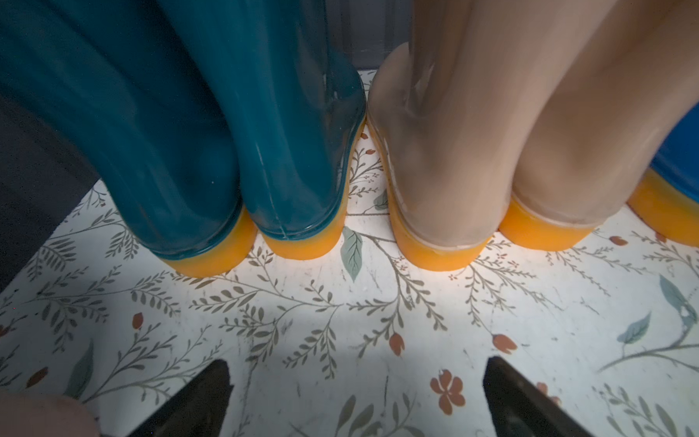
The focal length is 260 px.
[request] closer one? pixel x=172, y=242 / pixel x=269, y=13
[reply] Pixel x=269, y=13.
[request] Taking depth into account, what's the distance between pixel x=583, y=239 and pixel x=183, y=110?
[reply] 239 millimetres.
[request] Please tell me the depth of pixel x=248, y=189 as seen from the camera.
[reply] 127 millimetres.
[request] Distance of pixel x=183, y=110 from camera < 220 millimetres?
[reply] Yes.
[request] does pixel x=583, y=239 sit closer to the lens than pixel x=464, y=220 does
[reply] No.
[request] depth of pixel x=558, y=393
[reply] 120 millimetres.
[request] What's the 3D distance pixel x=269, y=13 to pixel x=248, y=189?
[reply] 71 millimetres.
